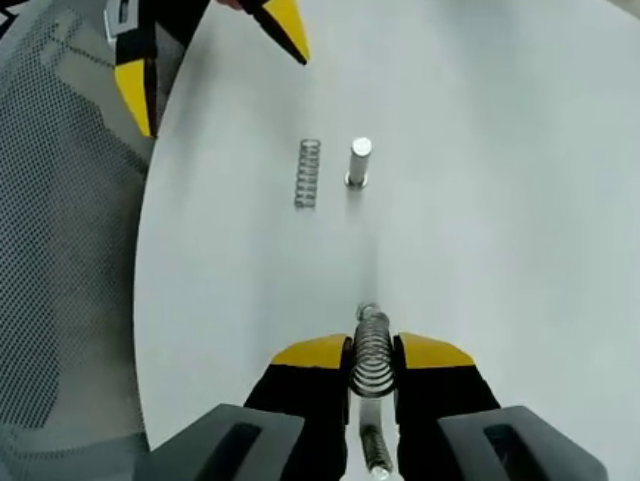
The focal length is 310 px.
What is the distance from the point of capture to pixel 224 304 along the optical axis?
221mm

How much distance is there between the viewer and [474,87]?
0.24 m

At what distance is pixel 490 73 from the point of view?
24.4 centimetres

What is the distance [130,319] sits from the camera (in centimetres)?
26.2

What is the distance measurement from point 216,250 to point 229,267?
17mm

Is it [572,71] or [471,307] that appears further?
[572,71]

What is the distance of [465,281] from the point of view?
0.701 feet

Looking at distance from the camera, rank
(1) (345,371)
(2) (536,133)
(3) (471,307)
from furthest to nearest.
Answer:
(2) (536,133) → (3) (471,307) → (1) (345,371)

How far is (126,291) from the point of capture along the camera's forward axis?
25.9 centimetres

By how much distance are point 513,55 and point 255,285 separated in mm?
344

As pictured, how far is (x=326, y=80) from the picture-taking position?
9.80 inches

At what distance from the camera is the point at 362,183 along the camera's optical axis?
22.5 centimetres

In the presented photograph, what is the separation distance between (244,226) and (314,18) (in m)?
0.22

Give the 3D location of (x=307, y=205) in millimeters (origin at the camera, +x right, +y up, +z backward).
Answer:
(-9, 25, -229)

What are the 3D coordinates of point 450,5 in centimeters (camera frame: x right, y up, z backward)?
(14.4, 27.1, -26.4)

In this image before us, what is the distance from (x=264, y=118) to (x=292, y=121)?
0.081 ft

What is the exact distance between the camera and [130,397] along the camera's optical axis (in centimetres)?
23.4

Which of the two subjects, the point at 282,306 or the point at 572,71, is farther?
the point at 572,71

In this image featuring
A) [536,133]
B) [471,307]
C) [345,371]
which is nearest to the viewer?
[345,371]

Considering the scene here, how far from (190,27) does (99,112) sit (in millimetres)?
150

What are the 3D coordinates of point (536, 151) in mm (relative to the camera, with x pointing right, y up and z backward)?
(196, 78, -228)

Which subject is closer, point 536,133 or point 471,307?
point 471,307

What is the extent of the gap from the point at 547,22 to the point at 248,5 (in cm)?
39.2
